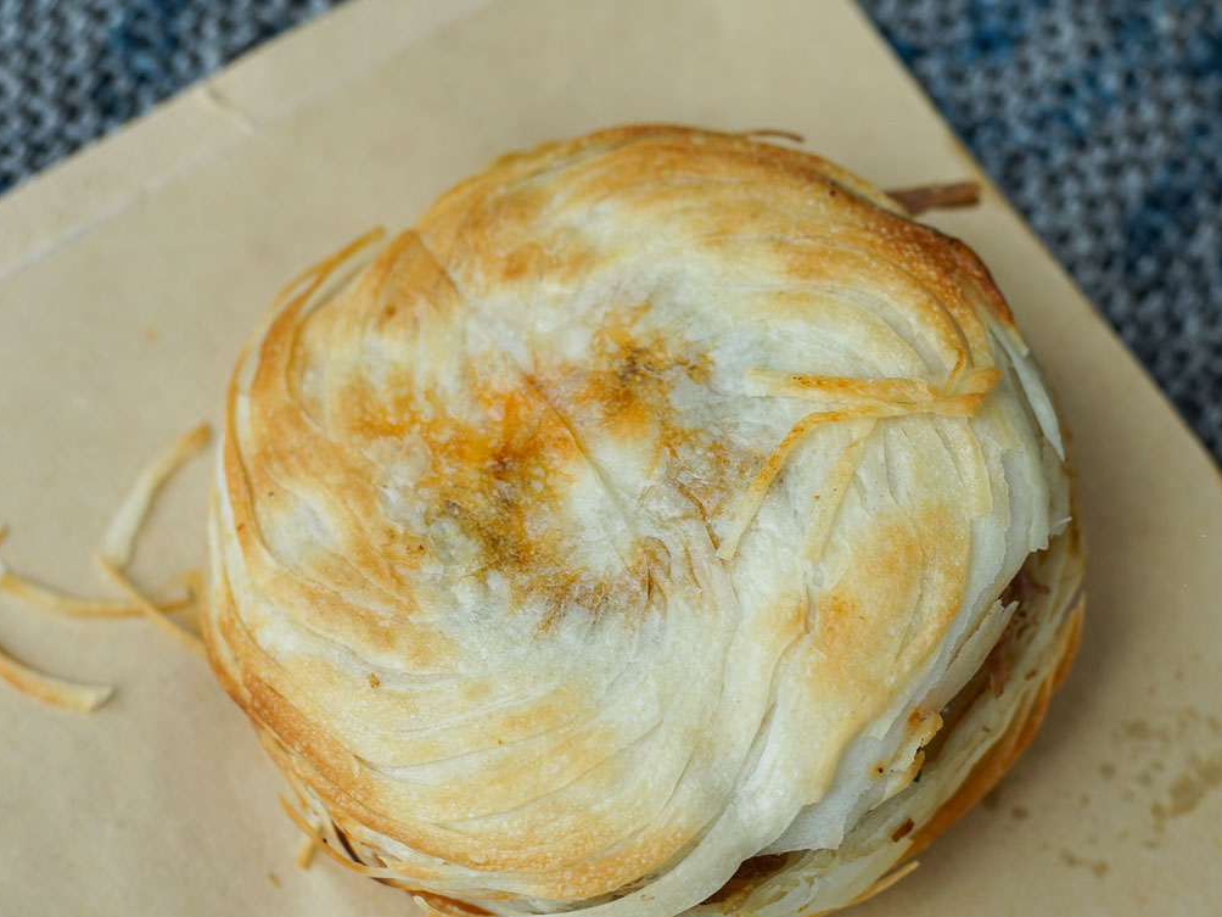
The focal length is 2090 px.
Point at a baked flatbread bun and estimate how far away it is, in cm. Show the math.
Location: (644, 542)
Edges: (213, 637), (1060, 454)
Apparent size = sqrt((1060 - 213)^2 + (637 - 454)^2) = 867 px
Physical size ≈ 9.0 cm
Distance = focal length * physical size / apparent size = 2090 * 9.0 / 867 = 21.7 cm
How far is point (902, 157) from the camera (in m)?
0.274
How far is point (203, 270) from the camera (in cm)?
26.4
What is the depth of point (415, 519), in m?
0.219
